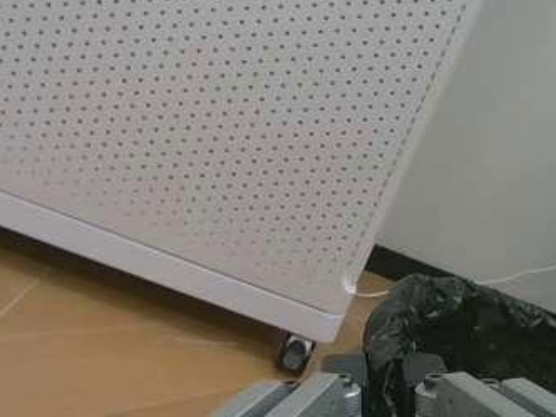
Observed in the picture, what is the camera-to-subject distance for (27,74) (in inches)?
30.91

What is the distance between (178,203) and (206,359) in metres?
0.197

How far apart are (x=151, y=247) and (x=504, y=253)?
773 mm

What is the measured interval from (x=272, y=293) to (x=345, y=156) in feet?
0.654

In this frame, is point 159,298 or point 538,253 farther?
point 538,253

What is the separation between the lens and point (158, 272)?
0.841m

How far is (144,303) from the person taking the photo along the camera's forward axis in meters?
0.904

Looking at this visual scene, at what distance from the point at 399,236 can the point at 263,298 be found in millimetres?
542

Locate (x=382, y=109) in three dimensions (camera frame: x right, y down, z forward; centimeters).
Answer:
(12.2, -11.5, 76.2)

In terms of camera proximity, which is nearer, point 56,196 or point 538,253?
point 56,196

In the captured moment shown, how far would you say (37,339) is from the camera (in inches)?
29.80

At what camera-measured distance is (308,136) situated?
778mm

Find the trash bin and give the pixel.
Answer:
[555,365]

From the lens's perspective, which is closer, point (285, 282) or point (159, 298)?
point (285, 282)

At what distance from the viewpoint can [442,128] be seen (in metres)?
1.235

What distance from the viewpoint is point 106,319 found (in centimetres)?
83.9

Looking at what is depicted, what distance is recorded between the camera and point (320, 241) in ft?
2.672

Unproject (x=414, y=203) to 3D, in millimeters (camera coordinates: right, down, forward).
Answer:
(270, -10, 1288)
